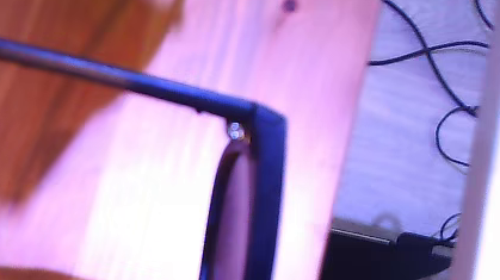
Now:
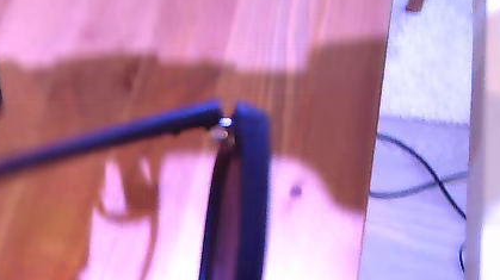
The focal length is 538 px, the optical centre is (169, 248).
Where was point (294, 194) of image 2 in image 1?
[286, 9]
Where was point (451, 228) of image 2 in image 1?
[432, 100]
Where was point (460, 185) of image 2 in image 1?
[448, 56]
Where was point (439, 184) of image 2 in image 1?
[427, 53]
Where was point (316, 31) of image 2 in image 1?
out of view
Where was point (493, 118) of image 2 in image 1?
out of view
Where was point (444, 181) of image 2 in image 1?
[432, 50]
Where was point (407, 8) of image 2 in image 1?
out of view
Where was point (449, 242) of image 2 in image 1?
[428, 116]
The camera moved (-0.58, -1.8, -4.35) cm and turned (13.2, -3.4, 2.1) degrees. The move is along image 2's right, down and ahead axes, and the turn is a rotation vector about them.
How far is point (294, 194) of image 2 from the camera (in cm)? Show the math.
Match in image 1: (286, 9)
Lens distortion: small
Without the rotation = (286, 9) rotated by (-13.2, 3.4, -2.1) degrees = (304, 139)
Shift in y = 139 - 194 = -55 px
Pixels from centre = 139 - 248 = -109 px
Depth = (focal length × move down - pixels from centre × move ahead) / shift = (538 × (-1.8) - (-109) × (-4.35)) / (-55) = (-968.4 - 474.15) / (-55) = -1442.55 / (-55) = 26.2 cm
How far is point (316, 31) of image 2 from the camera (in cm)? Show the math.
Match in image 1: out of view, so can't triangulate
Depth ≈ 30.7 cm
